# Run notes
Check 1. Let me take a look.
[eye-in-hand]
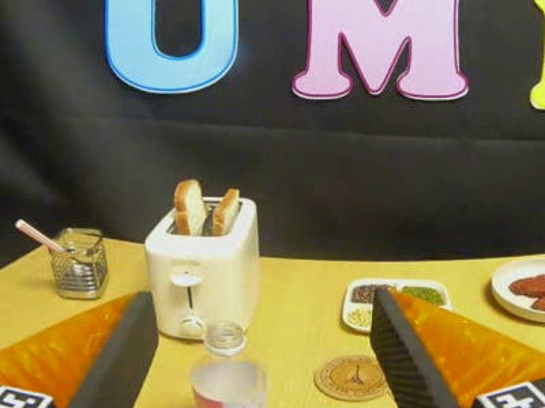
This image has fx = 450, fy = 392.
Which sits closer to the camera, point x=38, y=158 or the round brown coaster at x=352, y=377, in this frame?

the round brown coaster at x=352, y=377

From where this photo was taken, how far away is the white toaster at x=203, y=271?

50.7 cm

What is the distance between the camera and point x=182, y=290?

52.0 cm

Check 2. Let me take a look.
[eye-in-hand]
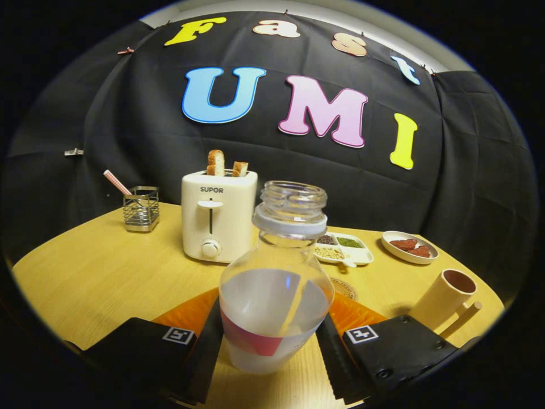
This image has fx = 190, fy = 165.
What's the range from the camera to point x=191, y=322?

7.7 cm

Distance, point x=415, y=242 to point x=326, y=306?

57.5 cm

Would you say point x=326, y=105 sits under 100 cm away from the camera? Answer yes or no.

yes

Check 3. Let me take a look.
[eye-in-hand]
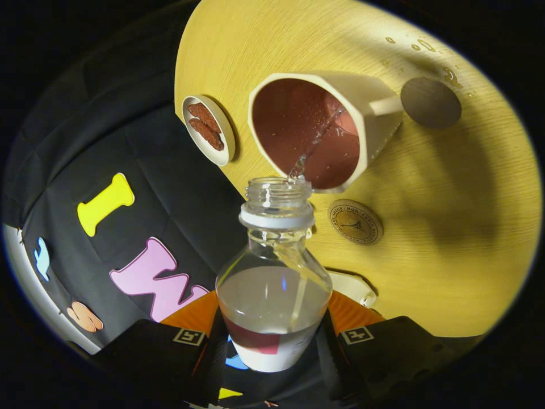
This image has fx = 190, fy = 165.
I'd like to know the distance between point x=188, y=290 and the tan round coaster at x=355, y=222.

59.5 cm

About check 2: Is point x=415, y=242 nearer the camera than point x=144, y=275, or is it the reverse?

point x=144, y=275

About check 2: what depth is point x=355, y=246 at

41.6 cm

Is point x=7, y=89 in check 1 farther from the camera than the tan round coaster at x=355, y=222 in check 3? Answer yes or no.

yes

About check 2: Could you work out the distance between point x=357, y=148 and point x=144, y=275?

79.0 cm

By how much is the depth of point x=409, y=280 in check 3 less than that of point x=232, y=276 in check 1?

25.1 cm

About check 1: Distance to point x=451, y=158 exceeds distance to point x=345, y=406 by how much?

40.7 cm

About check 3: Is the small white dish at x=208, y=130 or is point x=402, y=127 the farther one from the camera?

the small white dish at x=208, y=130

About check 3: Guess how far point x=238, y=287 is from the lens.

8.3 cm

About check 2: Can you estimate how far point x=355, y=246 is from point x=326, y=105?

58.6 cm

